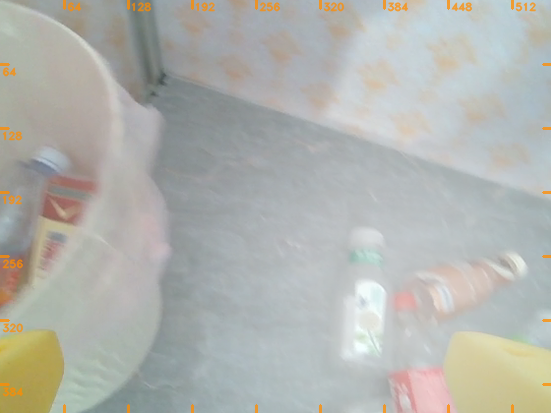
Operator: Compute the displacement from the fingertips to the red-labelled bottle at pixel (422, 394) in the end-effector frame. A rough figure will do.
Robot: Right 16 centimetres, down 25 centimetres, forward 18 centimetres.
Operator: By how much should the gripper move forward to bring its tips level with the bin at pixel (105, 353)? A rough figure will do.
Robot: 16 centimetres.
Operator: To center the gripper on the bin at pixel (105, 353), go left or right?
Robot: Left.
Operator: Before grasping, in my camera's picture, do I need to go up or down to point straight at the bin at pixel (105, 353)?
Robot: Down.
